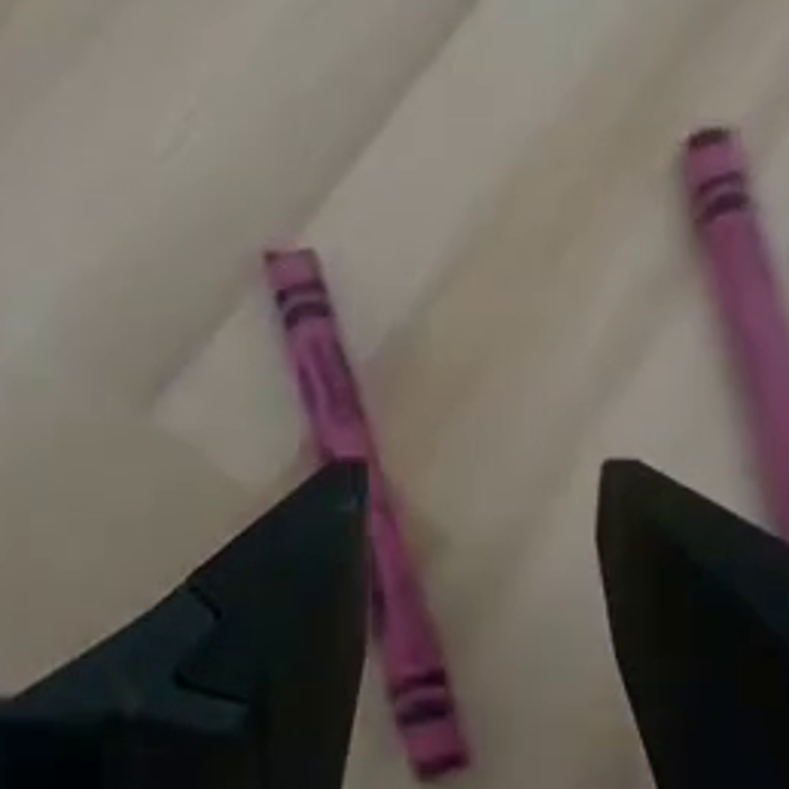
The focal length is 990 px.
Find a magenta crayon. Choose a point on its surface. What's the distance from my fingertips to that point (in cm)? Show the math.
Where the fingertips would meet: at (493, 510), depth ≈ 11.0 cm
Magenta crayon: at (324, 379), depth ≈ 15.1 cm
Ahead = object depth - fingertip depth = 15.1 - 11.0 = 4.1 cm
Right of the fingertips ≈ -2.2 cm
Down from the fingertips ≈ -1.3 cm
Straight-line distance = sqrt(ahead^2 + right^2 + down^2) = sqrt(4.1^2 + (-2.2)^2 + (-1.3)^2) = 4.8 cm
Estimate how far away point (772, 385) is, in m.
0.150
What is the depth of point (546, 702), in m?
0.141
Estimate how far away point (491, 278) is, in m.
0.160
